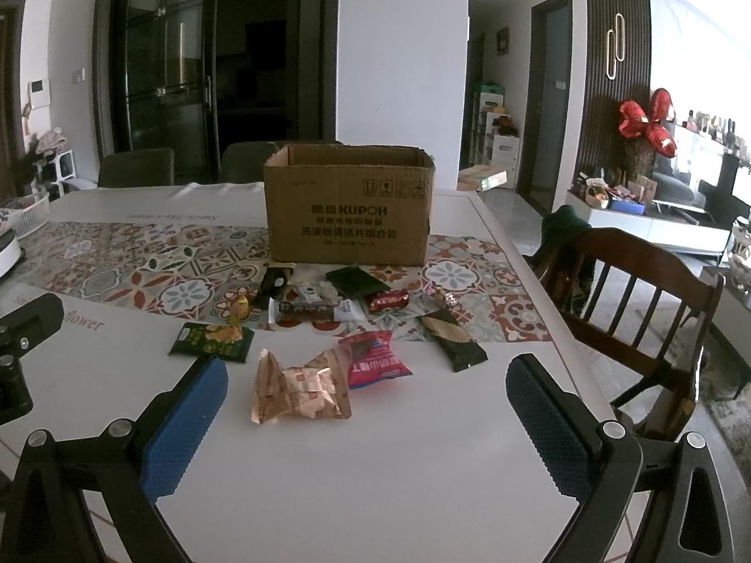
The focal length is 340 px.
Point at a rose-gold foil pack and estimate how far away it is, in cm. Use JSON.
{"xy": [313, 389], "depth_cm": 26.3}
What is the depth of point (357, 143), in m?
1.579
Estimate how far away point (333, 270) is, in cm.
49.5
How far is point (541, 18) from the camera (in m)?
2.568
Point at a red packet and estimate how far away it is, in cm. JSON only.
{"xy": [372, 356], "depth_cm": 30.9}
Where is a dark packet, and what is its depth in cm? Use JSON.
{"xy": [453, 338], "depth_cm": 34.9}
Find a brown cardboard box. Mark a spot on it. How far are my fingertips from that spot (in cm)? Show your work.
Where the fingertips would meet: at (370, 348), depth ≈ 12.9 cm
Brown cardboard box: at (338, 203), depth ≈ 46.1 cm
Ahead = object depth − fingertip depth = 46.1 − 12.9 = 33.2 cm
Right of the fingertips ≈ -4.0 cm
Down from the fingertips ≈ -10.4 cm
Distance = √(ahead² + right² + down²) = √(33.2² + (-4.0)² + (-10.4)²) = 35.0 cm
